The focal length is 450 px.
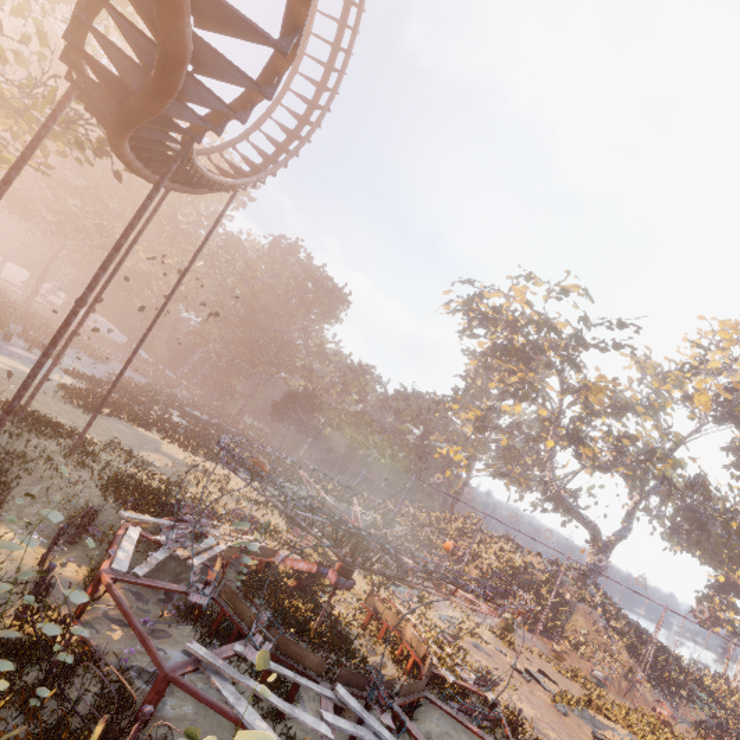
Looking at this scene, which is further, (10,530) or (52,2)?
(52,2)

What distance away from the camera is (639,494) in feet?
138

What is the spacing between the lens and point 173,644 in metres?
9.45

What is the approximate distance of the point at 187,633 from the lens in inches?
398

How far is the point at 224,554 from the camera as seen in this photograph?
13.0m

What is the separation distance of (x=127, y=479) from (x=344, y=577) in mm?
8884

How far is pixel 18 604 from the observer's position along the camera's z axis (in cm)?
907

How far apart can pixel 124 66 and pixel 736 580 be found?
235ft

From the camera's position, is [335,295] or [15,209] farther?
[335,295]

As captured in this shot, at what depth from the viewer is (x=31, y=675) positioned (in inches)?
294

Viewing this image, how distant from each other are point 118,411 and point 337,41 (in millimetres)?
22851

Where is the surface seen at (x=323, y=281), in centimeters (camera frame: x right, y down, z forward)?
(-687, -1308, 6884)

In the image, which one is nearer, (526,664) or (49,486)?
(49,486)

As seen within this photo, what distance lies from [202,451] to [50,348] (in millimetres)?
20698

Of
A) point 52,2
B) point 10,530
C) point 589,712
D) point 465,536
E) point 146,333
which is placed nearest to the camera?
point 10,530

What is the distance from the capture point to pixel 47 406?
21103 mm

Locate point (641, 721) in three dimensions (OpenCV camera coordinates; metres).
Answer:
(14.39, 18.60, 21.83)

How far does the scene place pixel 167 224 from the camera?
6283 centimetres

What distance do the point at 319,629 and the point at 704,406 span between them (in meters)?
43.9

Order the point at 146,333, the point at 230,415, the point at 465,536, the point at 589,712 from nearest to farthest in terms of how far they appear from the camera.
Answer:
the point at 146,333 < the point at 589,712 < the point at 465,536 < the point at 230,415

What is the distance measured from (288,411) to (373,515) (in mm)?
18833

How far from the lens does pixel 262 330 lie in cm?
6399

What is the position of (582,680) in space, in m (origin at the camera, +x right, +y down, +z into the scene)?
(12.64, 18.54, 24.86)
